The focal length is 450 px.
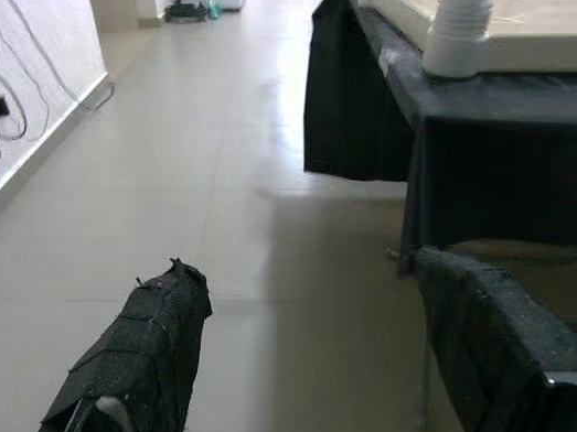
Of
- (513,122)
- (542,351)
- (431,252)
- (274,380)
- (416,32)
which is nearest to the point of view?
(542,351)

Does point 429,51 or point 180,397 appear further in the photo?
point 429,51

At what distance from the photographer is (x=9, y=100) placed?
4.538 feet

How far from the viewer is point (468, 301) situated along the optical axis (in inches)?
3.16

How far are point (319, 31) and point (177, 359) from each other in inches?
40.77

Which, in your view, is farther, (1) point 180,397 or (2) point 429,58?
(2) point 429,58

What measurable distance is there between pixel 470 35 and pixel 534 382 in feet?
1.273

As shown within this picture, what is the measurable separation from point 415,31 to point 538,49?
5.18 inches

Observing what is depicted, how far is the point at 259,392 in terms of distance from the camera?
889mm

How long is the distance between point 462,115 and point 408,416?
27.54 inches

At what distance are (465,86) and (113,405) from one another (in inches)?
15.31

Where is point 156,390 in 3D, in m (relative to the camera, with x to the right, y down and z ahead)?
(-0.021, 0.027, 0.068)

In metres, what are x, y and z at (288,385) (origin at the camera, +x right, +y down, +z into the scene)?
(-0.001, 0.346, 0.904)

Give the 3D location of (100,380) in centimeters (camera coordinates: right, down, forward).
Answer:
(-2.7, 2.3, 6.2)

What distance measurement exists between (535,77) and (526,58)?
2.0cm

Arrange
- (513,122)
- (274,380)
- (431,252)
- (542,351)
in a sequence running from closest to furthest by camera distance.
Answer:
(542,351) < (431,252) < (513,122) < (274,380)

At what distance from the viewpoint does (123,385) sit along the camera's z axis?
0.062 metres

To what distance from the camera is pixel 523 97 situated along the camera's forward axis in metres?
0.362

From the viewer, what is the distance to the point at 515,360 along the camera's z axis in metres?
0.067

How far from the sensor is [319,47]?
103.3 cm

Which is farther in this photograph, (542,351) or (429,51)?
(429,51)

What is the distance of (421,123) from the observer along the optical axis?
0.325 metres

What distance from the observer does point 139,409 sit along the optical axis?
6.3 centimetres
